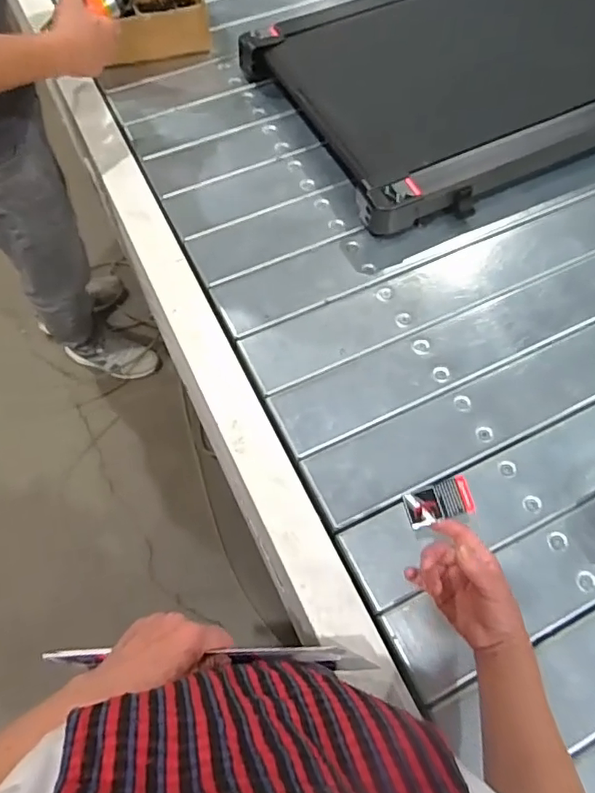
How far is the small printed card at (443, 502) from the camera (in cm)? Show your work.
Edges: (406, 512), (471, 492)
Actual size ≈ 6.5 cm
Size in the image = √((471 − 406)² + (512 − 492)²) = 68 px
Focal length ≈ 550 px
Distance from the camera = focal length × actual size ÷ size in the image = 550 × 6.5 ÷ 68 = 52.6 cm
